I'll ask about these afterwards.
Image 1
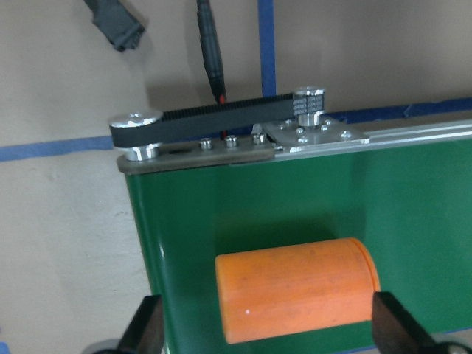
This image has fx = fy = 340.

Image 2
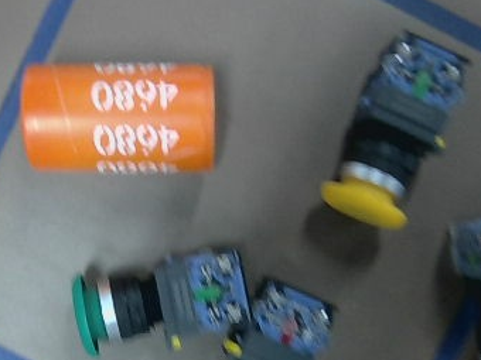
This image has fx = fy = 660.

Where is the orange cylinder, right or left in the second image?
left
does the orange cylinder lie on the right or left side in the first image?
right
